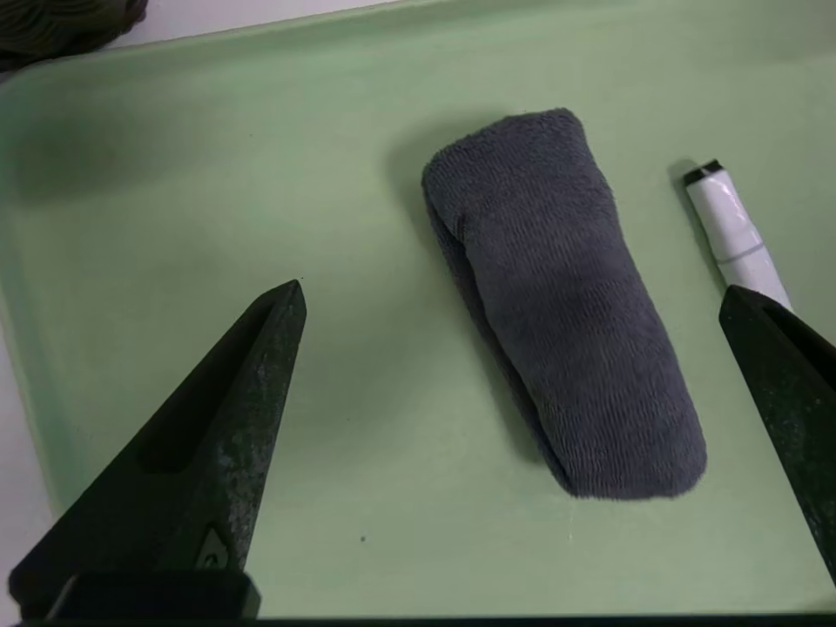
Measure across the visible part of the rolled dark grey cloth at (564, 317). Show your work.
Actual size ≈ 12.1 cm
Opposite edges: (488, 126), (638, 499)
Apparent size = √((638 − 488)² + (499 − 126)²) = 402 px
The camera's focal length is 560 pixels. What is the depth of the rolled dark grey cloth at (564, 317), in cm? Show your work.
Distance = focal length × actual size / apparent size = 560 × 12.1 / 402 = 16.9 cm
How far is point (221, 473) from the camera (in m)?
0.080
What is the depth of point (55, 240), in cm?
18.7
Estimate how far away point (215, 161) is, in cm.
19.5
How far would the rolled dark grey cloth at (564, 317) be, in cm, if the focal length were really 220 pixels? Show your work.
Distance = focal length × actual size / apparent size = 220 × 12.1 / 402 = 6.6 cm
